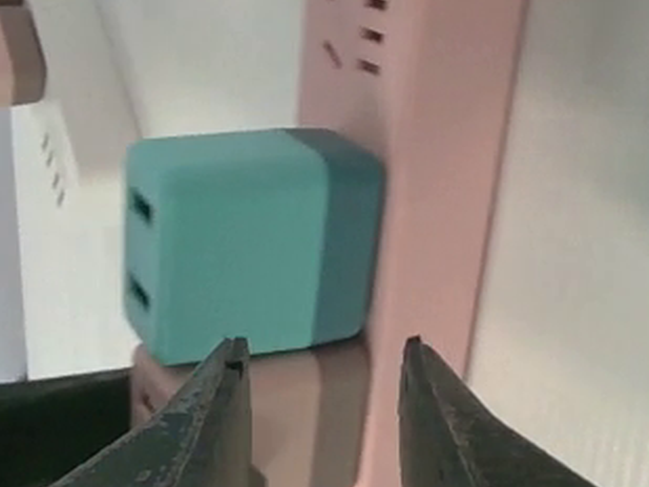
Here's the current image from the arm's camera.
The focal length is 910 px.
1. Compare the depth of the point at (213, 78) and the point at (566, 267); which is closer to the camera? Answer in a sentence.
Weighing the point at (213, 78) against the point at (566, 267) for camera distance, the nearer is the point at (566, 267).
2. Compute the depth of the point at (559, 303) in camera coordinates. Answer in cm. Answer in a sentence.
The depth of the point at (559, 303) is 18.1 cm.
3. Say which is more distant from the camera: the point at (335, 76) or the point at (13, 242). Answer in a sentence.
Between the point at (335, 76) and the point at (13, 242), the one lying at greater depth is the point at (13, 242).
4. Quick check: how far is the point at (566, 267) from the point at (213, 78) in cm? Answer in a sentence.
The point at (566, 267) and the point at (213, 78) are 17.6 cm apart.
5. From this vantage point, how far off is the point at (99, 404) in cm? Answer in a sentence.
From where the picture was taken, the point at (99, 404) is about 19.2 cm away.
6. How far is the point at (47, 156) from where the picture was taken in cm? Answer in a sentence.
The photo places the point at (47, 156) at a depth of 42.8 cm.
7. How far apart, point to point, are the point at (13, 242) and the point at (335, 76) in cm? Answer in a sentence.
Measured in 3D, the distance from the point at (13, 242) to the point at (335, 76) is 60.0 cm.
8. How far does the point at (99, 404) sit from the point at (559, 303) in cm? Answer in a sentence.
In the real scene, the point at (559, 303) and the point at (99, 404) are separated by 9.8 cm, point to point.
